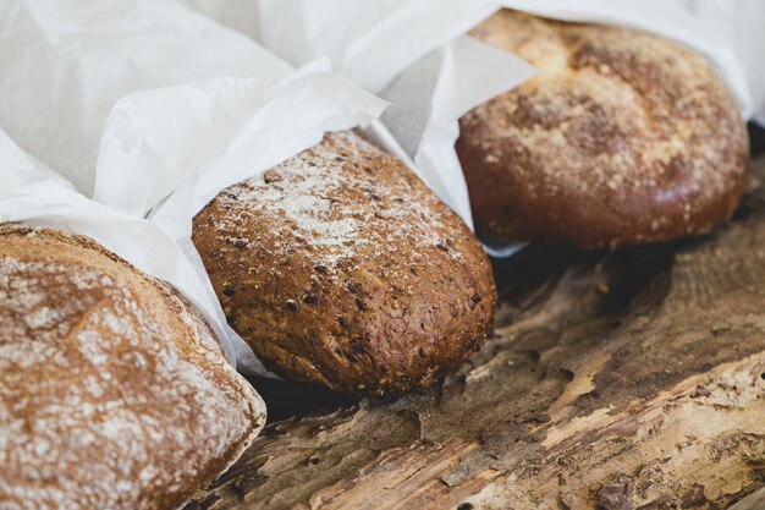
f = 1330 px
Is the separation between the crusty bread loaf near <347, 269> and the camera under 1000 millimeters? Yes or no? Yes
Between point <6, 354> and point <330, 407>, which is at greater depth? point <330, 407>
Estimate depth: point <574, 83>. (in millimetres) Just the number. 674
Estimate how far from the lens point <71, 3> is. (in millimetres) Just the number. 620
Next, the distance between point <574, 83> and the crusty bread loaf near <347, 269>. (in millimetres) Just the number. 200
dist point <71, 3> to point <6, 354> in millimetres? Just the number. 218
